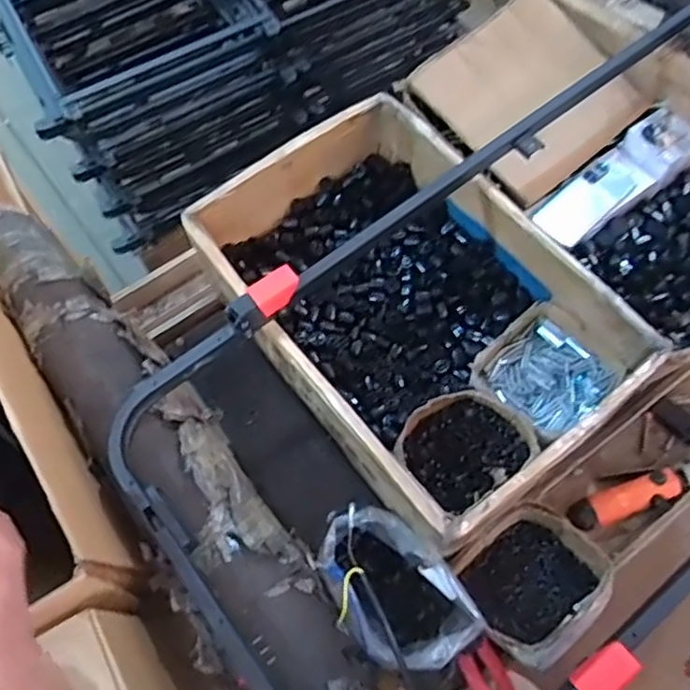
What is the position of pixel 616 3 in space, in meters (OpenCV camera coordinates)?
(0.449, -0.566, 1.081)

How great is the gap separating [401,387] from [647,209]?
467mm

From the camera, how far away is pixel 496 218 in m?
0.854

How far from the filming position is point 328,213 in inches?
38.14

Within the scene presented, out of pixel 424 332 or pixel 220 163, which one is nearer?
pixel 424 332

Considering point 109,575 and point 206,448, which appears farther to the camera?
point 206,448

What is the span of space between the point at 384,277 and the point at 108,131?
2.752 ft

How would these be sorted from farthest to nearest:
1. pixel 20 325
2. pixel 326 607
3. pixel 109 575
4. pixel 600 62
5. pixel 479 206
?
pixel 600 62, pixel 479 206, pixel 20 325, pixel 326 607, pixel 109 575

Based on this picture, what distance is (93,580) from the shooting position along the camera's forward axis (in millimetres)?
571

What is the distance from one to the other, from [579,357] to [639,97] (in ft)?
1.408

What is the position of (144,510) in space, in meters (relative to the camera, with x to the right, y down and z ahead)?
(-0.195, 0.161, 0.635)

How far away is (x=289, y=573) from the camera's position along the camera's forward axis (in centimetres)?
66.3

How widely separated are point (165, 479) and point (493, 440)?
393mm

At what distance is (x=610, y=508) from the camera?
33.08 inches

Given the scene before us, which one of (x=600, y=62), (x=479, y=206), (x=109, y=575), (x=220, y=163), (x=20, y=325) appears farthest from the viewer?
(x=220, y=163)

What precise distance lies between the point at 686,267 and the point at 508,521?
460 mm

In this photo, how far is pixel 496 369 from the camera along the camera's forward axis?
88.7 centimetres

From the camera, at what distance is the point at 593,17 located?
3.271 ft

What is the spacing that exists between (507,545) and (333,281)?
41.9 centimetres

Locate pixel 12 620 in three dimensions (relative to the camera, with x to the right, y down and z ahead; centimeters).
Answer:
(-22.6, 18.7, 44.5)

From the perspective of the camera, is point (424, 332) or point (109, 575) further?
point (424, 332)

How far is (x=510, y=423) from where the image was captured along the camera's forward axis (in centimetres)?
82.1

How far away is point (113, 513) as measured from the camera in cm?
68.9
